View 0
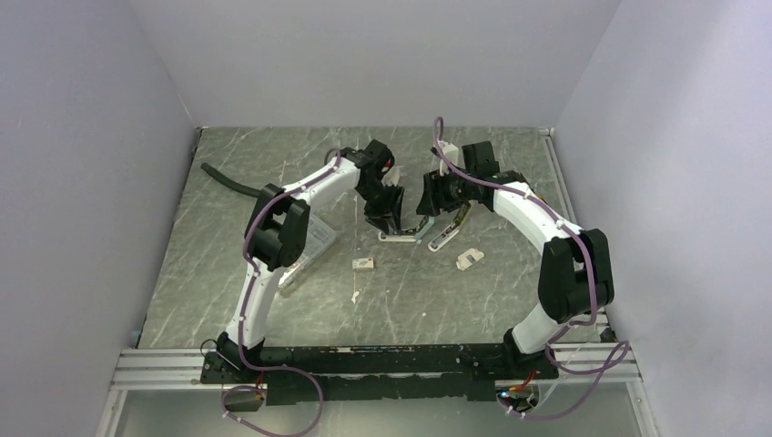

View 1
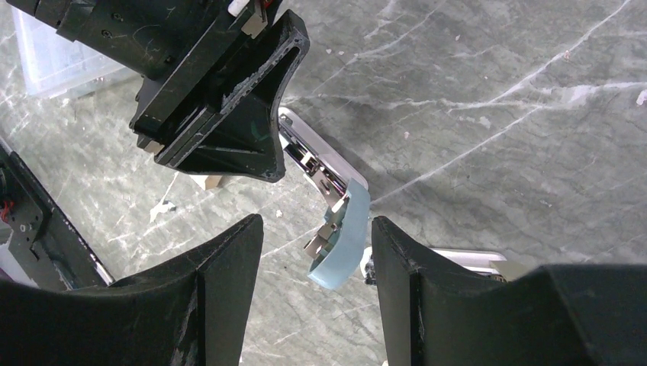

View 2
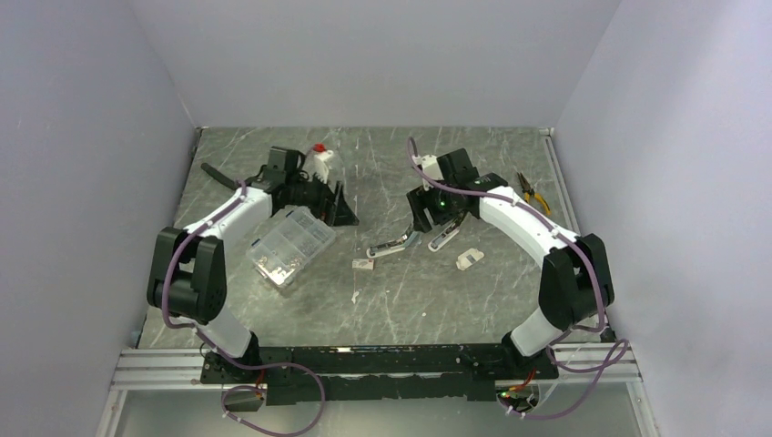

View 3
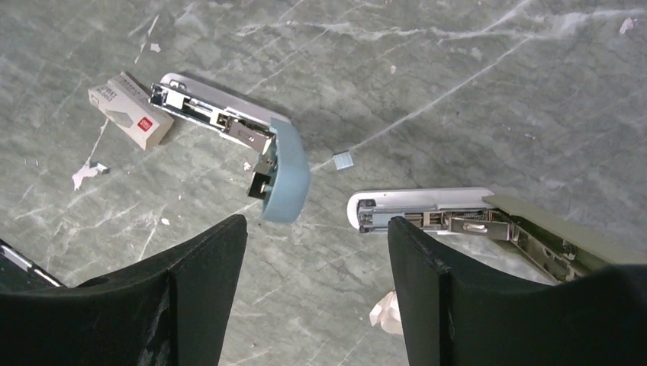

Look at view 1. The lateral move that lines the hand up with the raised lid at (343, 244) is 13 millimeters right.
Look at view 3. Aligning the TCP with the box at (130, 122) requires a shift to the left.
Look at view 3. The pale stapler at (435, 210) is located 106 millimeters from the end effector's fingertips.
